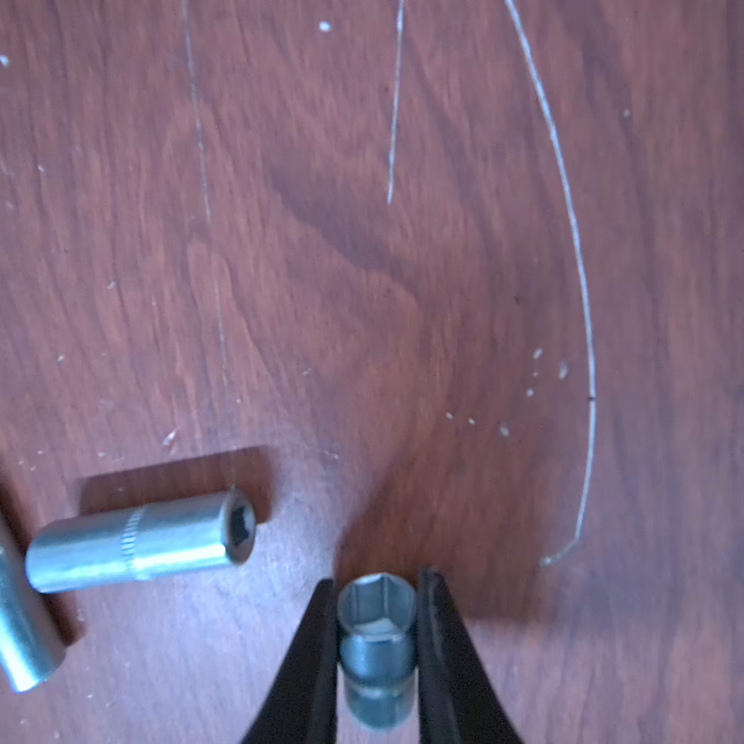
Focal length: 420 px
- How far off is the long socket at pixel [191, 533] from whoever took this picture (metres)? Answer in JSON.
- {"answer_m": 0.085}
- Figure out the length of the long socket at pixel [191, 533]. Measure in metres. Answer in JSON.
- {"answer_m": 0.050}
